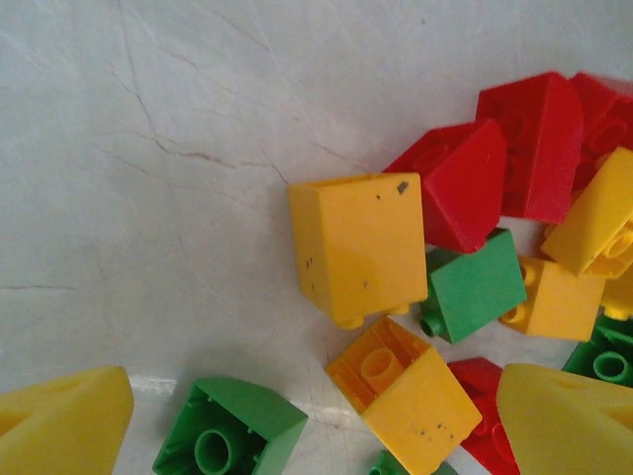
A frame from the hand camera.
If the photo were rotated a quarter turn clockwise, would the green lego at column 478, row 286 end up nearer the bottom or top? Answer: bottom
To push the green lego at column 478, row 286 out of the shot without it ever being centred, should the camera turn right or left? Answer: left
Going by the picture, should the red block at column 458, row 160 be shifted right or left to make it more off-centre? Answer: right
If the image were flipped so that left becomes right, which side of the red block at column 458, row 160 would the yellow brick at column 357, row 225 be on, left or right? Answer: right
